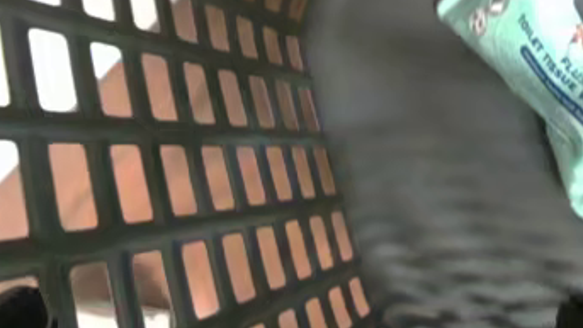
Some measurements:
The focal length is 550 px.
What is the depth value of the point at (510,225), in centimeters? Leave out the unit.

27.6

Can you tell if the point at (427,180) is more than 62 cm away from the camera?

no

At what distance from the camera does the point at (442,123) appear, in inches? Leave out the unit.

11.3

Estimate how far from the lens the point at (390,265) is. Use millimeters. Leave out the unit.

297

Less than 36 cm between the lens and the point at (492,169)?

yes

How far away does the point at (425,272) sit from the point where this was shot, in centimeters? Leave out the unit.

29.2

